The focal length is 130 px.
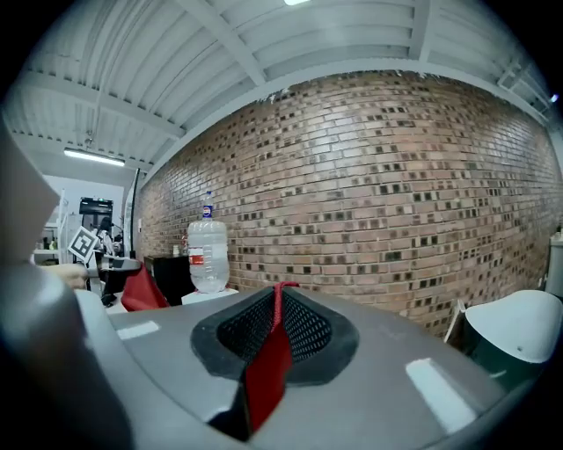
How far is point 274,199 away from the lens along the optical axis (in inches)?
33.75

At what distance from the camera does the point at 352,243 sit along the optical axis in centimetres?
66.6

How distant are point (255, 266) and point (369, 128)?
1179mm

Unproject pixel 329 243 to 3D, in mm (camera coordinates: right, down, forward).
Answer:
(272, 112, 714)

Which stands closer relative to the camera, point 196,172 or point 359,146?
point 359,146

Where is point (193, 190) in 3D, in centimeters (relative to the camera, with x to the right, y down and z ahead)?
(-91.4, -34.5, 123.8)

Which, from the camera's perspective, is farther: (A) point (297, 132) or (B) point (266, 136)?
(B) point (266, 136)

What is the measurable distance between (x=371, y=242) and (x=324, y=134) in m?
0.716

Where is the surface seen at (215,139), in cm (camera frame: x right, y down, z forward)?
(-66.5, -86.1, 115.7)

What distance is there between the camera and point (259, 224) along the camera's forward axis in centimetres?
89.6

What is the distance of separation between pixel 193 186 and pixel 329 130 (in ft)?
4.501

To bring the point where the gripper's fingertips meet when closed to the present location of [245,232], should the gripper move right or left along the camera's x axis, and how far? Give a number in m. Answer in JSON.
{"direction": "left", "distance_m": 0.244}

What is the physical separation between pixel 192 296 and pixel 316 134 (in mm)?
1319

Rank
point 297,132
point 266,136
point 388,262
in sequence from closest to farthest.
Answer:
point 388,262 → point 297,132 → point 266,136

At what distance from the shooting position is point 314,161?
76.4 centimetres

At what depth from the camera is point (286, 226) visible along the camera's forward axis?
819 mm

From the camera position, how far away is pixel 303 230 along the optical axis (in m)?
0.774

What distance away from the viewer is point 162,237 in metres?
1.554

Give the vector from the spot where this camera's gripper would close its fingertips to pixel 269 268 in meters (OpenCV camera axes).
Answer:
(-0.067, 0.249, 0.746)

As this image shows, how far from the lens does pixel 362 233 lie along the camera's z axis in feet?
2.120

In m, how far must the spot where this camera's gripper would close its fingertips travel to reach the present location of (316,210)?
0.689

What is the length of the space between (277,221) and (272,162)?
416 mm

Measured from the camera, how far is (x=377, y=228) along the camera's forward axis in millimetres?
615

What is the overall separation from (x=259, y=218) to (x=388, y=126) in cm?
104.6

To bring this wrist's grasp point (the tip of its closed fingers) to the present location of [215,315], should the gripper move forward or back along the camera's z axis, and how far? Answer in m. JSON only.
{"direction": "back", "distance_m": 0.047}

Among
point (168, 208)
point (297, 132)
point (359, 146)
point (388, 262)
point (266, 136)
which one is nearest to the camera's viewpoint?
point (388, 262)

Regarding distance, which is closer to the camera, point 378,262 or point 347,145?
point 378,262
